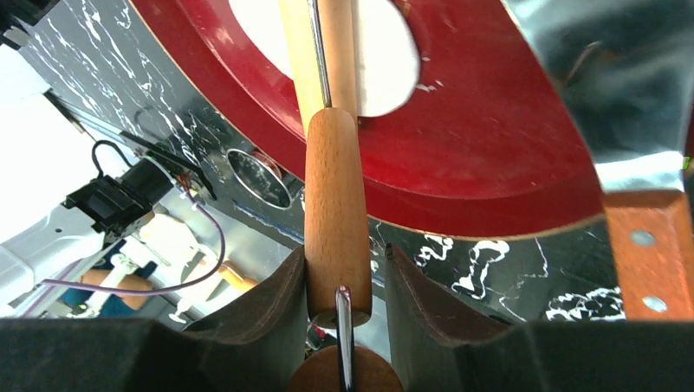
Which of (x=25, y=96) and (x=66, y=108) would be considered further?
(x=66, y=108)

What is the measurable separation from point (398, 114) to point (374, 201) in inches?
2.94

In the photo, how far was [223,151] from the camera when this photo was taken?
1.355ft

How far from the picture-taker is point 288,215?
445 mm

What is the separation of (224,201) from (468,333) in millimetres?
535

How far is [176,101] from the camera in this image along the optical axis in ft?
1.271

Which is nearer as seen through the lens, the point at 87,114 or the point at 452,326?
the point at 452,326

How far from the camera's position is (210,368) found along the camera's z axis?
49 millimetres

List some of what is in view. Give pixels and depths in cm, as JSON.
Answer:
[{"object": "dough", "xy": [388, 53], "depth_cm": 18.0}]

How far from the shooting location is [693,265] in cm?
12.4

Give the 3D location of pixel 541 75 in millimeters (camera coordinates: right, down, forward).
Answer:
(77, -48, 147)

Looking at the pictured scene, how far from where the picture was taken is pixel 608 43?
0.107 meters

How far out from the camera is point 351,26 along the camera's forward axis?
0.169 metres

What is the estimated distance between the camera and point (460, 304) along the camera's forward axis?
8.8 centimetres

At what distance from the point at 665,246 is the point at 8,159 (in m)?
0.913

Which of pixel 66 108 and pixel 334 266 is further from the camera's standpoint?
pixel 66 108

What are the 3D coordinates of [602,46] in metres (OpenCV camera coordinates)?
(0.075, -0.044, 0.109)
